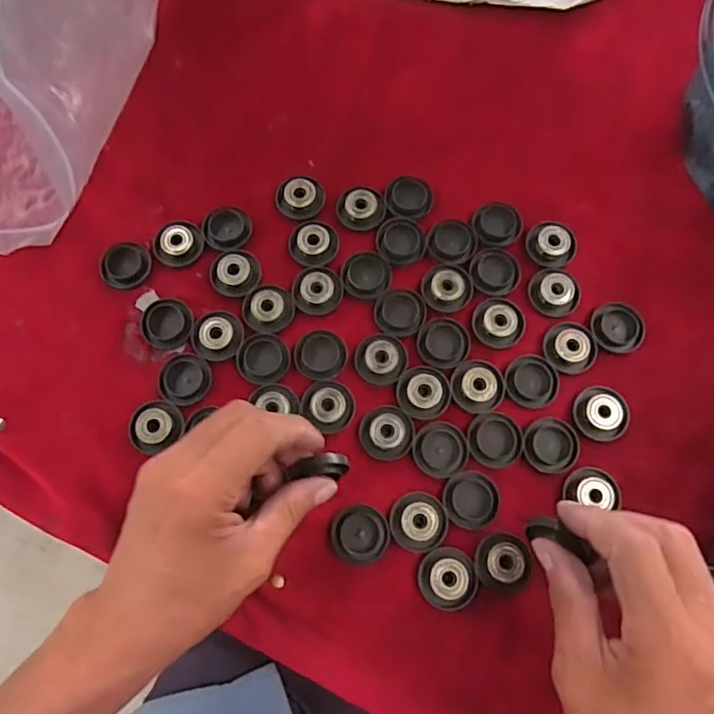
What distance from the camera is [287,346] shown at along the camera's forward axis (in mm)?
366

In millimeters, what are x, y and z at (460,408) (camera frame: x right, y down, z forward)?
(64, 32, 355)

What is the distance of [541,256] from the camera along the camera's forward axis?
38.5 centimetres

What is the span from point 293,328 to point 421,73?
217 mm

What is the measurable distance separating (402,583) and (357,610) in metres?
0.030

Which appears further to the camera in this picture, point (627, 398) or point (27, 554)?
point (27, 554)

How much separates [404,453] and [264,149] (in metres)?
0.236

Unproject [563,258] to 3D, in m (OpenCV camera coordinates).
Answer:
(0.139, -0.066, 0.384)

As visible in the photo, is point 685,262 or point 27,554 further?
point 27,554

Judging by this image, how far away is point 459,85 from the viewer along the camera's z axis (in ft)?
1.369

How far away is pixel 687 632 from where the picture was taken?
0.219 metres

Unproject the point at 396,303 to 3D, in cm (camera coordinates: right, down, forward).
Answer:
(2.6, -3.5, 37.2)

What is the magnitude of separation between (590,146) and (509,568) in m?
0.293

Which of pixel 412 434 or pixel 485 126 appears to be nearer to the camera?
pixel 412 434

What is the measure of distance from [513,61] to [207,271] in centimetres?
27.1

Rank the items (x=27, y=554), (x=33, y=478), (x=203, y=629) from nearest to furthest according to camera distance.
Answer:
(x=203, y=629)
(x=33, y=478)
(x=27, y=554)

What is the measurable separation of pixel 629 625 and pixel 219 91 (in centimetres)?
41.7

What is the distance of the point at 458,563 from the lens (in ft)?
1.074

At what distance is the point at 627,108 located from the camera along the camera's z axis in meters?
0.413

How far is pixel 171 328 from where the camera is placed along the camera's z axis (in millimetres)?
368

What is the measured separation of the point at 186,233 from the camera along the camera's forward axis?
0.382 m

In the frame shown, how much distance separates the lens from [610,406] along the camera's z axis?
35.0cm

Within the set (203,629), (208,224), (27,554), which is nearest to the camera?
(203,629)
